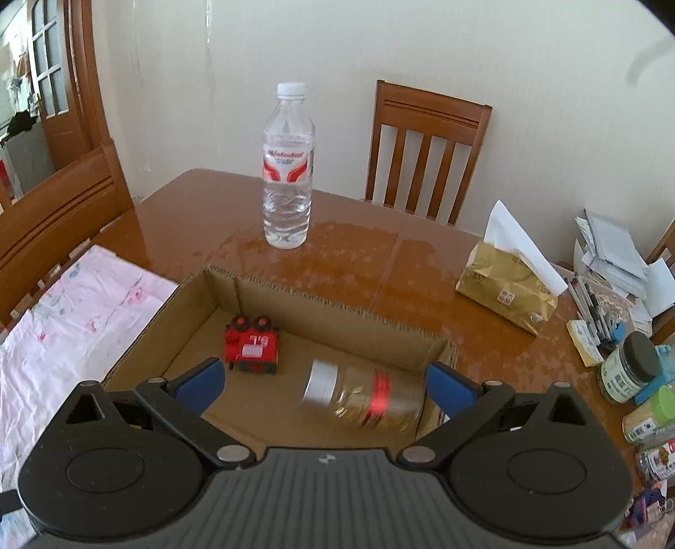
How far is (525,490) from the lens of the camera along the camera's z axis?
3.9 cm

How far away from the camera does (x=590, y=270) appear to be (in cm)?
72.2

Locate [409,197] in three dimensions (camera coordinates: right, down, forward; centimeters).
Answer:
(29.9, -33.2, 107.8)

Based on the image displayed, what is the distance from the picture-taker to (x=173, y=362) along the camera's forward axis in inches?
11.10

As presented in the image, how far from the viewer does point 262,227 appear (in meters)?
0.465

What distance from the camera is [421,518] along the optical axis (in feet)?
0.126

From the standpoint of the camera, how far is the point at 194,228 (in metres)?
0.461

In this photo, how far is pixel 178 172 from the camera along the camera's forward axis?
151.0 centimetres

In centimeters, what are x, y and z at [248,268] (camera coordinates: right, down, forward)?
(-10.3, -2.8, 40.2)

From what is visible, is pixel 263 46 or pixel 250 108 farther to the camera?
pixel 250 108

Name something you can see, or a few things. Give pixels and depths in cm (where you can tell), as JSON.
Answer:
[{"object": "tissue pack", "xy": [506, 287], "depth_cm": 33.5}, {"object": "open cardboard box", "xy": [329, 304], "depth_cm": 27.2}, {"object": "red toy car", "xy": [252, 344], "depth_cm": 27.3}, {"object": "water bottle", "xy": [289, 168]}, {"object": "silver lid", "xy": [321, 383], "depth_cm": 24.2}]

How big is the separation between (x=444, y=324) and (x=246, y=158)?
1.251 meters

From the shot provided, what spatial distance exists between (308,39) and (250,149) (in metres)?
0.565

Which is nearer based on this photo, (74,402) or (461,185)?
(74,402)

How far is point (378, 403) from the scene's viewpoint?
23.6 cm

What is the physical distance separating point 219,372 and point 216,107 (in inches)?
55.55

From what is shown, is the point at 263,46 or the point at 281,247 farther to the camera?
the point at 263,46

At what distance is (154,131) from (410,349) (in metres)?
1.750
